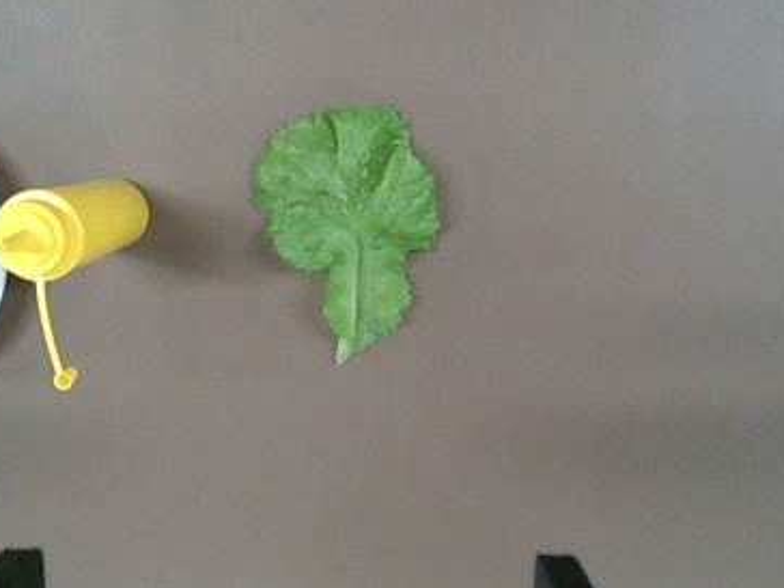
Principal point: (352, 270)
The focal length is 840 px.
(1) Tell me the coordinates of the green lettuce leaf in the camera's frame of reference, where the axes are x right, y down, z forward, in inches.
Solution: (-0.2, -2.0, 21.4)
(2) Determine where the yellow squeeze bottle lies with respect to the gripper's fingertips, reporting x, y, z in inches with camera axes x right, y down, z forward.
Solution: (-5.6, -3.1, 9.9)
